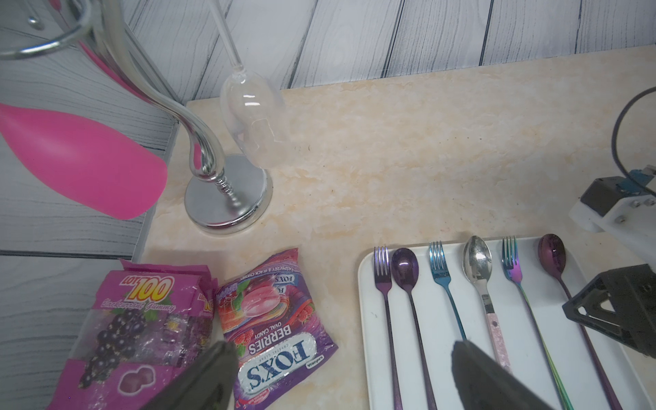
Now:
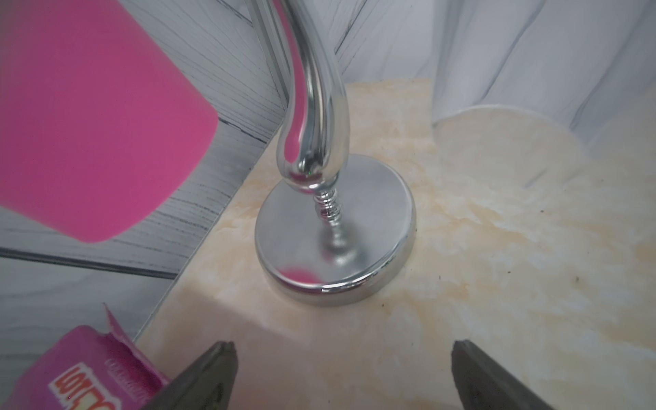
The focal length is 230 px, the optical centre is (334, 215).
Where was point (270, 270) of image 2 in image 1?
[202, 224]
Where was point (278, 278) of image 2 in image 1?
[208, 226]
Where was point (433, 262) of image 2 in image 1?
[281, 199]
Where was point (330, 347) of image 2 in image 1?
[241, 246]
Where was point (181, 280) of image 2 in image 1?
[146, 248]
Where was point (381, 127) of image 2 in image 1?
hidden
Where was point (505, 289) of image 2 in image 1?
[308, 201]
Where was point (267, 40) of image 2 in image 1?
[144, 71]
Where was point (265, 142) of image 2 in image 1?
[164, 150]
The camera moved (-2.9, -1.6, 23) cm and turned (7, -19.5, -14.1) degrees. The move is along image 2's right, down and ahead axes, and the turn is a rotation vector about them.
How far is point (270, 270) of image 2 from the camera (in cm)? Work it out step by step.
Match in image 1: (202, 224)
Lens distortion: small
Corrected for the turn = (202, 224) rotated by (-7, 19.5, 14.1) degrees = (289, 230)
Disparity in y = 230 − 270 = -40 px
Pixels from centre = 230 − 215 = 15 px
Depth = (focal length × move down − pixels from centre × move ahead) / disparity = (230 × (-1.6) − 15 × 23) / (-40) = (-368 − 345) / (-40) = -713 / (-40) = 17.8 cm
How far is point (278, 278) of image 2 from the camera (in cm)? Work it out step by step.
Match in image 1: (208, 226)
Lens distortion: small
Corrected for the turn = (208, 226) rotated by (-7, 19.5, 14.1) degrees = (293, 233)
Disparity in y = 233 − 278 = -45 px
Pixels from centre = 233 − 215 = 18 px
Depth = (focal length × move down − pixels from centre × move ahead) / disparity = (230 × (-1.6) − 18 × 23) / (-45) = (-368 − 414) / (-45) = -782 / (-45) = 17.4 cm
